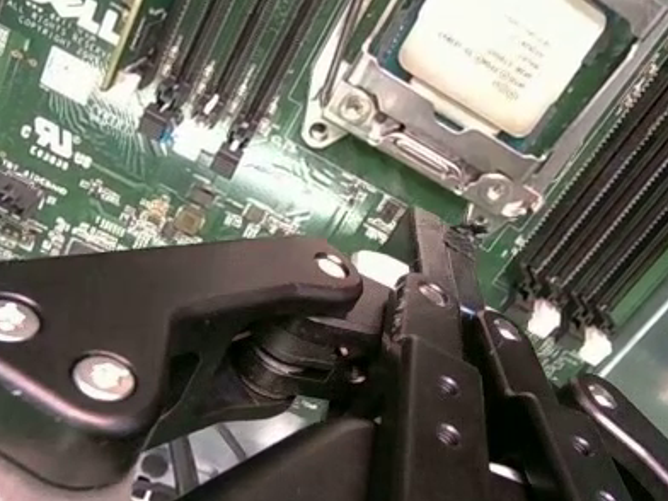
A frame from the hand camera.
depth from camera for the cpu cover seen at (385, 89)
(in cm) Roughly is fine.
The depth of the cpu cover seen at (385, 89) is 18 centimetres.
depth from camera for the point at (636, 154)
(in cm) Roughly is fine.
The depth of the point at (636, 154) is 19 centimetres.
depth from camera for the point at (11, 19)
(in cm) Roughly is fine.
The depth of the point at (11, 19) is 19 centimetres.
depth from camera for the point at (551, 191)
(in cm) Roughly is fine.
The depth of the point at (551, 191) is 20 centimetres.
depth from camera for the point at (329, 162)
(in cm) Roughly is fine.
The depth of the point at (329, 162) is 20 centimetres.
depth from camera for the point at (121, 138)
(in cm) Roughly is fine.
The depth of the point at (121, 138) is 20 centimetres.
